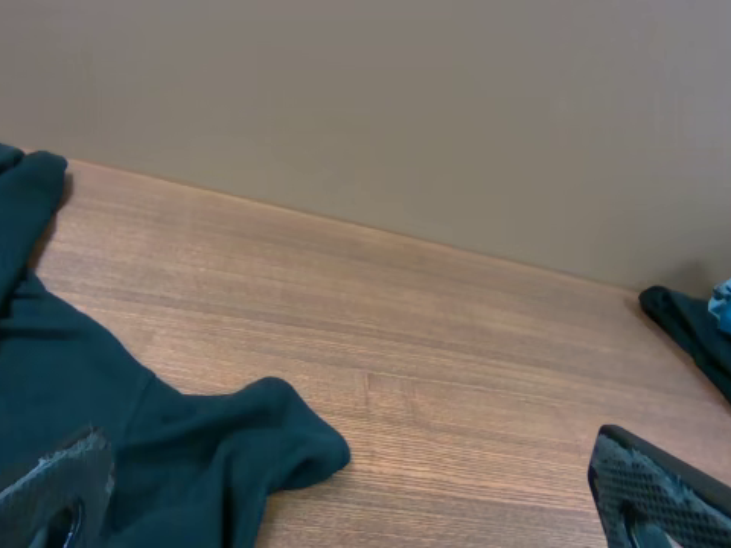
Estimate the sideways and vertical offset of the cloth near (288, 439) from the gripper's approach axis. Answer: left 4.0 centimetres, then down 14.1 centimetres
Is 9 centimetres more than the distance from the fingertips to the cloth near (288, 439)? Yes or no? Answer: no
